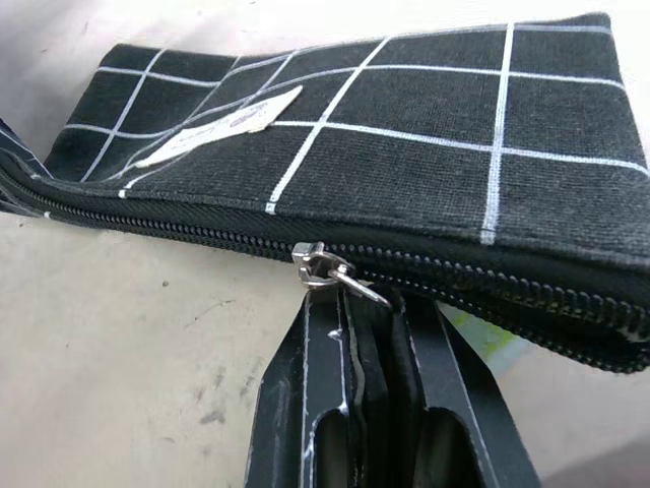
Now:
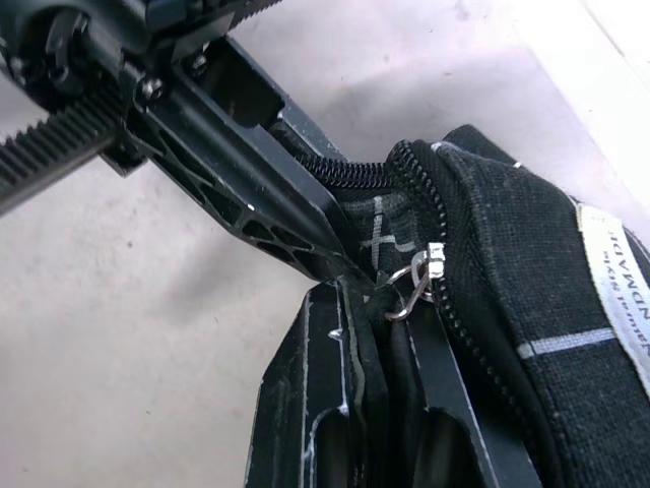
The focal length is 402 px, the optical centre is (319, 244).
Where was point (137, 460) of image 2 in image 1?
[55, 387]
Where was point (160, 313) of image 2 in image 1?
[47, 267]
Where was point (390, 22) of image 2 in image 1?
out of view
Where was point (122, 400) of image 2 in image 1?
[30, 345]
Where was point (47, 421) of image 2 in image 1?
out of view
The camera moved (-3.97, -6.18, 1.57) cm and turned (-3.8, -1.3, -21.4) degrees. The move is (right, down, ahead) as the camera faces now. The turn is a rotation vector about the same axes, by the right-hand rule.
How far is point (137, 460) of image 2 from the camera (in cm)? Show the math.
In image 1: (55, 387)
Lens distortion: small
Corrected for the turn = (55, 387) rotated by (3.8, 1.3, 21.4) degrees = (43, 256)
Parallax in y = 256 - 460 = -204 px
Pixels from centre = 256 - 244 = 12 px
Depth = (focal length * move down - pixels from centre * move ahead) / parallax = (402 * (-6.18) - 12 * 1.57) / (-204) = (-2484.36 - 18.84) / (-204) = -2503.2 / (-204) = 12.3 cm
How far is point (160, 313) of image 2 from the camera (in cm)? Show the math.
In image 1: (47, 267)
Lens distortion: small
Corrected for the turn = (47, 267) rotated by (3.8, 1.3, 21.4) degrees = (73, 142)
Parallax in y = 142 - 313 = -171 px
Pixels from centre = 142 - 244 = -102 px
Depth = (focal length * move down - pixels from centre * move ahead) / parallax = (402 * (-6.18) - (-102) * 1.57) / (-171) = (-2484.36 - (-160.14)) / (-171) = -2324.22 / (-171) = 13.6 cm
